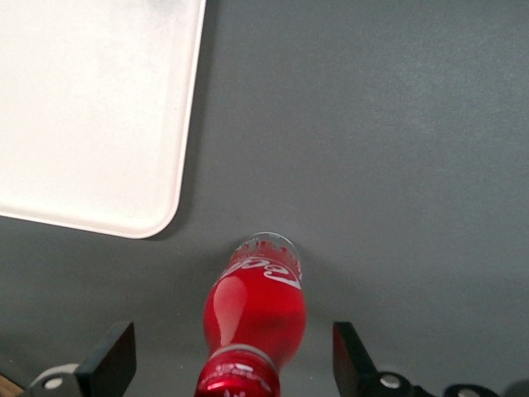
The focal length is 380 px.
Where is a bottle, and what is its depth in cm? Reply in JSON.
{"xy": [255, 303], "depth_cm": 16.9}
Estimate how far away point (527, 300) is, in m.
0.286
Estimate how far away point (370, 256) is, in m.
0.291
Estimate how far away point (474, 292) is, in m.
0.288
